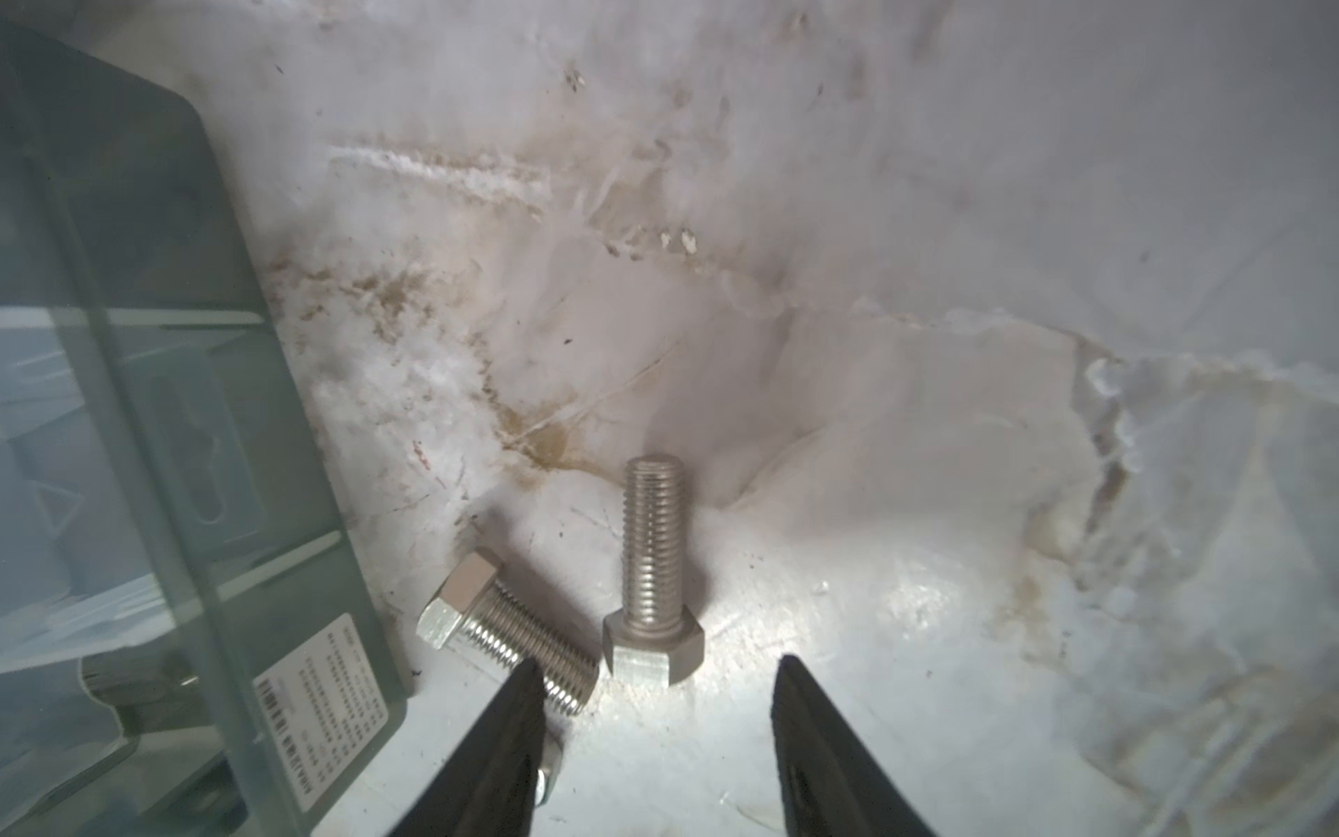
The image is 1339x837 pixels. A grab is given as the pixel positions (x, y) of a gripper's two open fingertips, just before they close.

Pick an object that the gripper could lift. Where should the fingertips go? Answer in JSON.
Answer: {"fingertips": [[492, 672], [563, 589]]}

